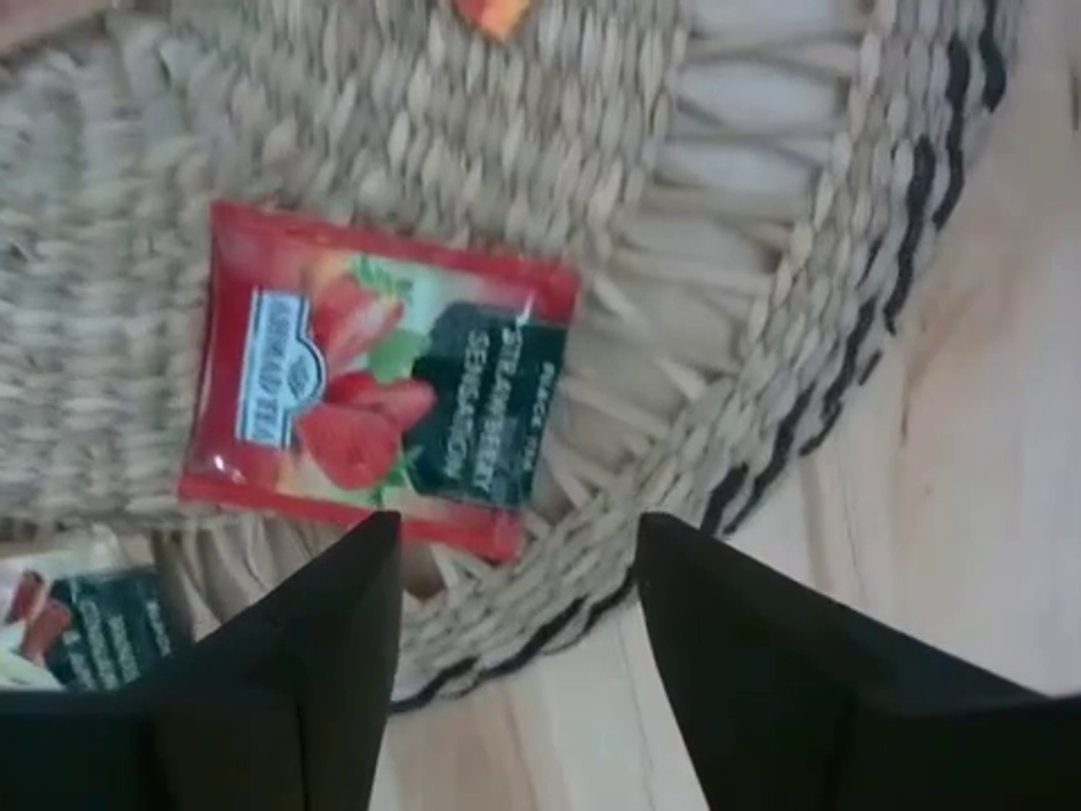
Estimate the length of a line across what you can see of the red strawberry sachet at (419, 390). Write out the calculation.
Actual size ≈ 7.3 cm
Edge pixels: (205, 352), (546, 414)
Size in the image = √((546 - 205)² + (414 - 352)²) = 347 px
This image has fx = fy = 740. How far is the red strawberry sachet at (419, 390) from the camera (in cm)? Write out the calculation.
Depth = focal length × actual size / size in the image = 740 × 7.3 / 347 = 15.6 cm
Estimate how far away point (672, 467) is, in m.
0.158
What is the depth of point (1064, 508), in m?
0.164
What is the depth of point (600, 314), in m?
0.153
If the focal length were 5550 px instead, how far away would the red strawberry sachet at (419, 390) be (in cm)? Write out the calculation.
Depth = focal length × actual size / size in the image = 5550 × 7.3 / 347 = 116.8 cm
